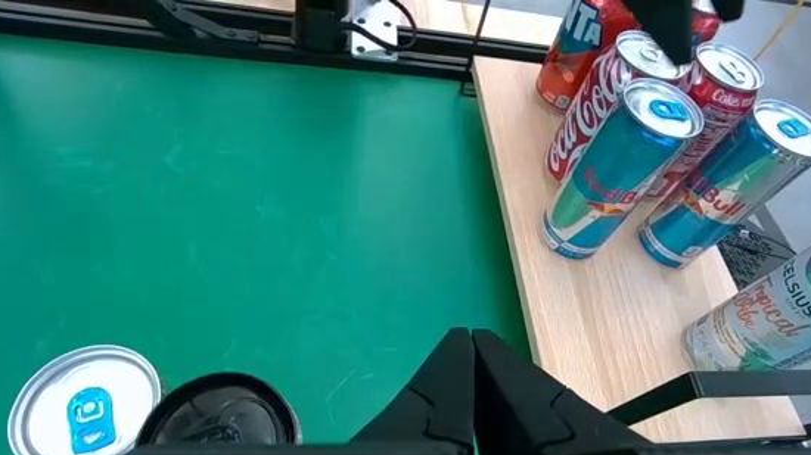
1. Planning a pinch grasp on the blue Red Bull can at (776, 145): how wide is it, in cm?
About 4.8 centimetres, judging by the image.
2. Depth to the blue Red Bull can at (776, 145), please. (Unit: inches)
Close to 11.8 inches.
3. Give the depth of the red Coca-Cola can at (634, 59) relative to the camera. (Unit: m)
The red Coca-Cola can at (634, 59) sits about 0.334 metres away.
